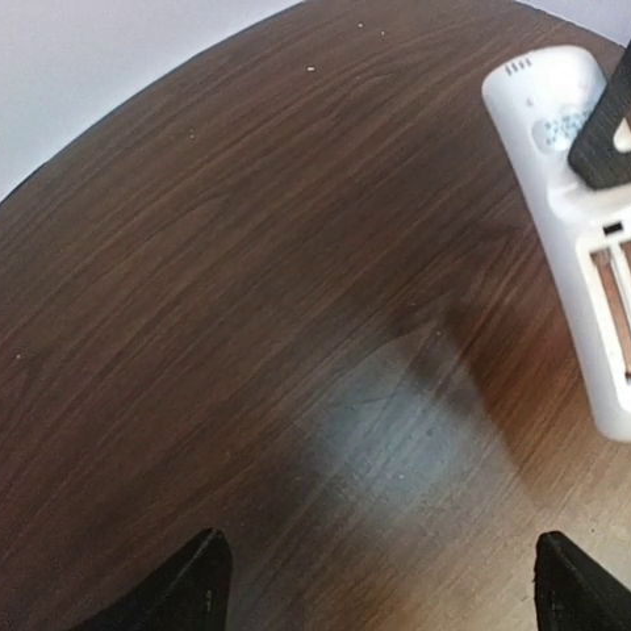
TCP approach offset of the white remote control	64 mm.
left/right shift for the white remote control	73 mm to the right.
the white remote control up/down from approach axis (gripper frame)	60 mm up.
